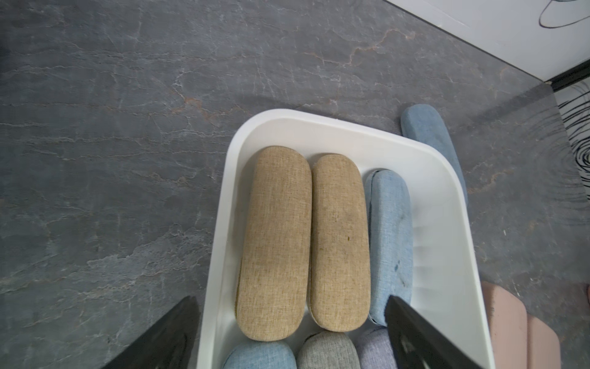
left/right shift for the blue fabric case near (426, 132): 18.8 cm right.
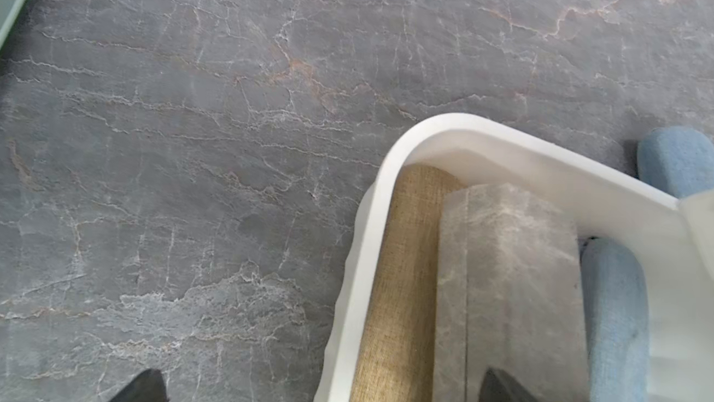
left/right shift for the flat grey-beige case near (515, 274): 7.7 cm right.
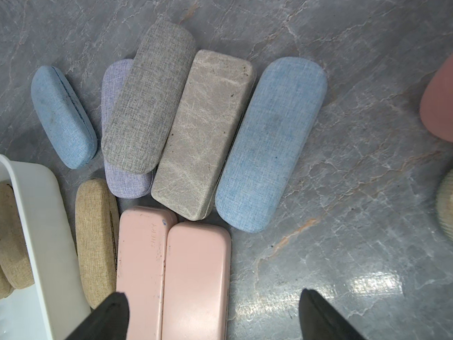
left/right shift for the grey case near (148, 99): 7.0 cm left.
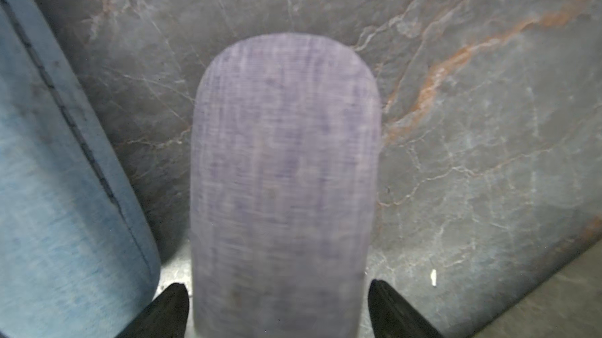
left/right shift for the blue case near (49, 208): 7.1 cm left.
